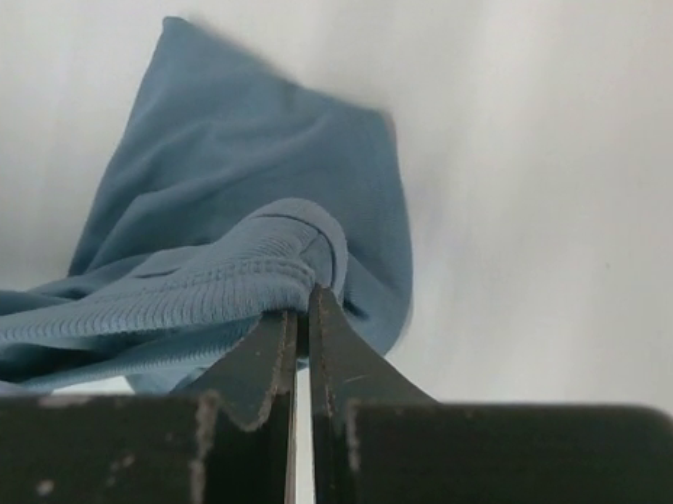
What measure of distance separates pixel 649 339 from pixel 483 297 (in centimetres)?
7.5

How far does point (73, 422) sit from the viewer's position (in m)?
0.033

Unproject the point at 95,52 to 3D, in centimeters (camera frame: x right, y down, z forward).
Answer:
(-15.5, -12.8, 35.1)

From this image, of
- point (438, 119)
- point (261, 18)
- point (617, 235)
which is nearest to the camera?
point (617, 235)

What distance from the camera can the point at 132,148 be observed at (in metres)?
0.323

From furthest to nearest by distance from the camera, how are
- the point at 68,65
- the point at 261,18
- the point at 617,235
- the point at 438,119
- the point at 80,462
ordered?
1. the point at 68,65
2. the point at 261,18
3. the point at 438,119
4. the point at 617,235
5. the point at 80,462

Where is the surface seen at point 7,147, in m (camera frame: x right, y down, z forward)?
(-0.222, -0.071, 0.369)

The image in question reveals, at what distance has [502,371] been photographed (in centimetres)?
28.4

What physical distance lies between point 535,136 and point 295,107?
0.125 m

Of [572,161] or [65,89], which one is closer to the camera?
[572,161]

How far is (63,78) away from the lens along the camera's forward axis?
357mm

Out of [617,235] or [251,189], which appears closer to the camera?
[617,235]

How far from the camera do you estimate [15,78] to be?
1.207ft

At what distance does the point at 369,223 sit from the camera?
0.964ft

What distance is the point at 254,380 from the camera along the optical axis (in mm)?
85

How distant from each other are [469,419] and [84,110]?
0.374 m

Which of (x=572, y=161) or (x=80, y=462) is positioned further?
(x=572, y=161)

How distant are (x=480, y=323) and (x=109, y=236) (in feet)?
0.691

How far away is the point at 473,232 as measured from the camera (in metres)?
0.288

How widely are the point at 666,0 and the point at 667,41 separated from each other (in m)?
0.019

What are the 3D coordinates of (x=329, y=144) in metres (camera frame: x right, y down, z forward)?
(-0.004, -0.057, 0.297)

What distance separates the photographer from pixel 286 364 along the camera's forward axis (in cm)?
9.4

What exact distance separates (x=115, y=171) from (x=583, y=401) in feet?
0.910
